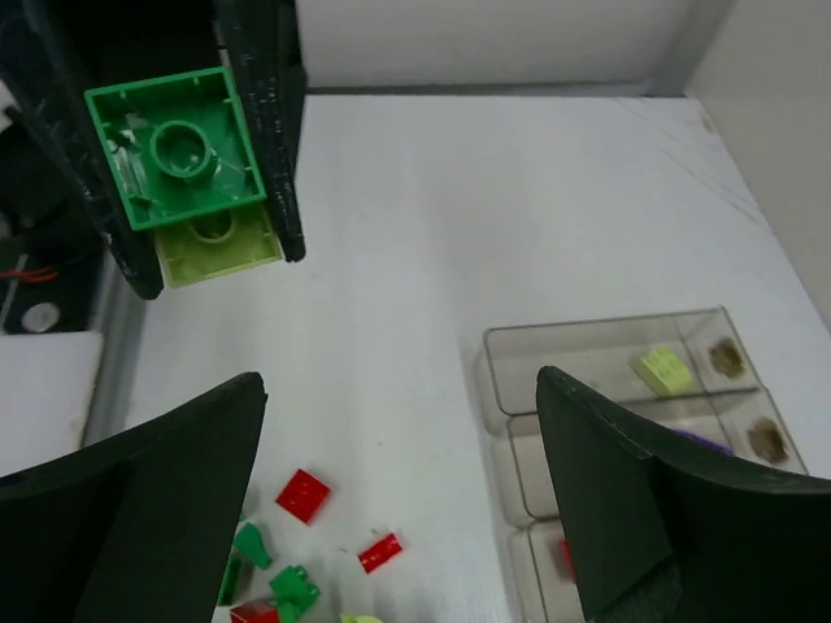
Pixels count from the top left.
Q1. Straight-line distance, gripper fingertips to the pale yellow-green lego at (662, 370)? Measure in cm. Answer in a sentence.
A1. Measured at the fingertips, my distance to the pale yellow-green lego at (662, 370) is 40.3 cm.

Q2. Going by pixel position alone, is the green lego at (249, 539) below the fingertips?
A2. Yes.

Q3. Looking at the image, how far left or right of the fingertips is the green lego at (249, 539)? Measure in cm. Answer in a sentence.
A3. The lateral shift required before the jaws line up with the green lego at (249, 539) is 12.1 cm left.

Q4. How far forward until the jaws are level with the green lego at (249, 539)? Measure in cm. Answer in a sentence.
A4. Measured along the approach axis, the fingertips are short of the green lego at (249, 539) by 3.7 cm.

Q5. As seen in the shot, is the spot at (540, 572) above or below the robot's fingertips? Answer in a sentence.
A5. In the shot, the spot at (540, 572) is below the robot's fingertips.

